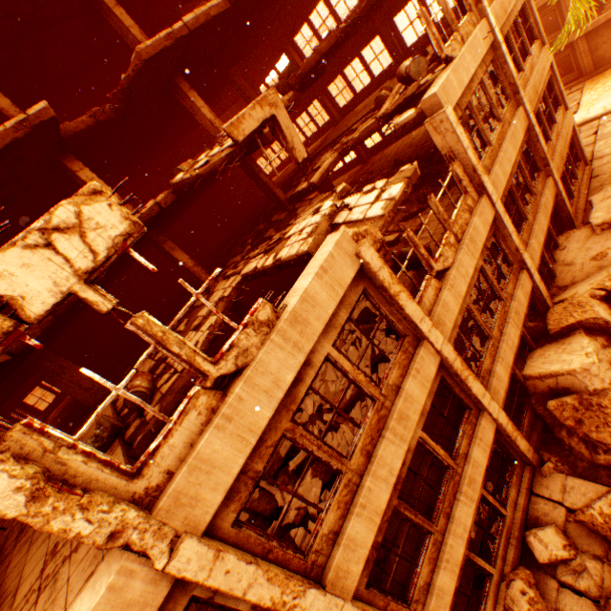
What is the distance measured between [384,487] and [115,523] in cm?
421

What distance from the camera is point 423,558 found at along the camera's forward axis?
20.4 ft

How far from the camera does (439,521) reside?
21.3ft

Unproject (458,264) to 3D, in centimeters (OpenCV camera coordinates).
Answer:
(374, -99, 746)

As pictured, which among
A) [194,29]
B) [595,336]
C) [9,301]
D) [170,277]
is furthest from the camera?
[170,277]

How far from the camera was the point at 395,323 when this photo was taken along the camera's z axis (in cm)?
620

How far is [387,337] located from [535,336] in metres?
6.52

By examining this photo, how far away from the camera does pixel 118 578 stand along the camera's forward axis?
318cm

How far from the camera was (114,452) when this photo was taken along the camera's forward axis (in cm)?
604

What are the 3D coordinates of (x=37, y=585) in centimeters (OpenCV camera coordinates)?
(-384, 402, 438)

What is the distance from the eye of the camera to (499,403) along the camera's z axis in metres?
8.14

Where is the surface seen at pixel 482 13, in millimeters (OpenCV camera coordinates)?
(5430, -8943, 9367)

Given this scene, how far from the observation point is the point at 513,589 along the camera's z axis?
24.7ft

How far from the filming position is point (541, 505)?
8320mm

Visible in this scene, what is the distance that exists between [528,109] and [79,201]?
549 inches

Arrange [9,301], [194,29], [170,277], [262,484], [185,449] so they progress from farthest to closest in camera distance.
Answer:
1. [170,277]
2. [194,29]
3. [262,484]
4. [185,449]
5. [9,301]

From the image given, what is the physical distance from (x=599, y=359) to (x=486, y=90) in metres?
8.44

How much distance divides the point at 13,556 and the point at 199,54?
15003 millimetres

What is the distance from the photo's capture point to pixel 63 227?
3.25m

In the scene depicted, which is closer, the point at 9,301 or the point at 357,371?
the point at 9,301

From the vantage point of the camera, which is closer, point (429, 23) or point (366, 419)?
point (366, 419)

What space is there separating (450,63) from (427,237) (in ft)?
15.3

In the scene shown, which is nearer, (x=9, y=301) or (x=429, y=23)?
(x=9, y=301)
